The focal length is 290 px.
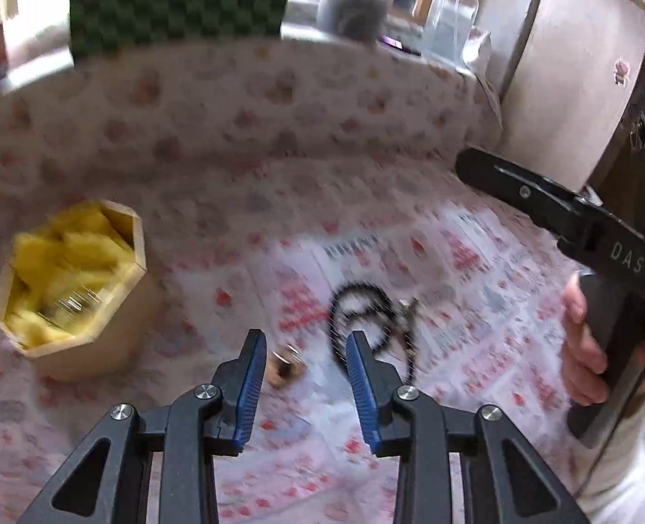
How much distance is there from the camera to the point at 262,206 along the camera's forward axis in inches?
9.71

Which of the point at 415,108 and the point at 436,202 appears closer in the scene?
the point at 436,202

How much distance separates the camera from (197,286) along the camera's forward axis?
184mm

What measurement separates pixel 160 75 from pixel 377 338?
0.915 ft

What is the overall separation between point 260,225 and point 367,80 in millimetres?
211

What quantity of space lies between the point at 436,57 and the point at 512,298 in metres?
0.352

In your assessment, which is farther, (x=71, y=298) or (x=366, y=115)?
(x=366, y=115)

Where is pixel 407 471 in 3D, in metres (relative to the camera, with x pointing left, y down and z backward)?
(-0.021, 0.048, -0.052)

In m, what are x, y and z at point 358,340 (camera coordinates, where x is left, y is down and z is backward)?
(-0.014, 0.031, -0.111)

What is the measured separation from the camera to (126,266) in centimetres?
12.9

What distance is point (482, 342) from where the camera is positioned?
0.208 metres

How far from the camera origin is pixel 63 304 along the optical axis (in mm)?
134

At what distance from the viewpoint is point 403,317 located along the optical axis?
205mm

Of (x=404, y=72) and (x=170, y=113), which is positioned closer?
(x=170, y=113)

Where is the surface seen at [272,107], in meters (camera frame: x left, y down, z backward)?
(0.049, -0.159, -0.263)

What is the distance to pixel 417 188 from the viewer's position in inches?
12.71

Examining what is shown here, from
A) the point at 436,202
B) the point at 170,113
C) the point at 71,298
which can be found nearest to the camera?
the point at 71,298

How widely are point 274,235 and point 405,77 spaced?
0.854ft

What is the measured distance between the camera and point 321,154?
31.8cm

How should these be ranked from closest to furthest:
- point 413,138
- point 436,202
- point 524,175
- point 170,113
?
point 524,175
point 170,113
point 436,202
point 413,138

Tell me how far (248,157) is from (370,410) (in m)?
0.277

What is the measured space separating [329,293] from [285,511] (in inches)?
5.85

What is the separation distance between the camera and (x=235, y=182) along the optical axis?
0.254 metres
